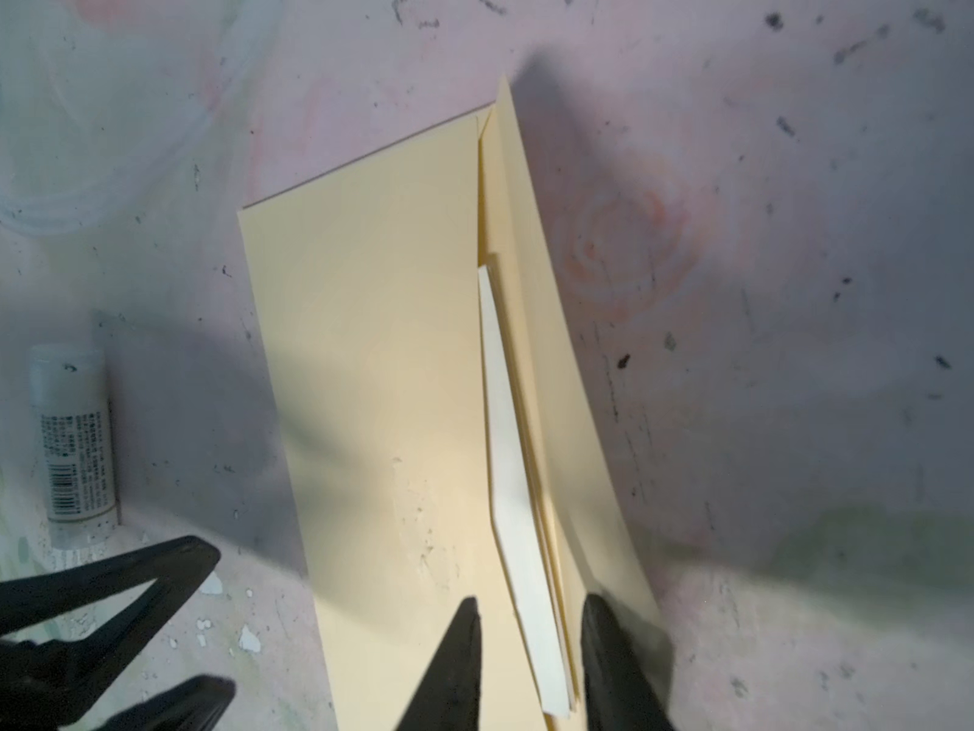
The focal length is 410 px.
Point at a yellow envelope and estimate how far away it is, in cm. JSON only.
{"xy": [367, 247], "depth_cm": 13.5}
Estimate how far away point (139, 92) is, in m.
0.172
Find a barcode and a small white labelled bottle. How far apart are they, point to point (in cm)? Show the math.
Barcode: at (63, 491), depth ~ 20.5 cm
Small white labelled bottle: at (67, 369), depth ~ 19.6 cm
Offset across the image ~ 5.8 cm
Depth offset = 20.5 - 19.6 = 0.9 cm
Total distance = sqrt(offset across the image**2 + depth offset**2) = sqrt(5.8**2 + 0.9**2) = 5.9 cm
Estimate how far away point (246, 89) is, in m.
0.149
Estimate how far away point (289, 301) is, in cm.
15.4
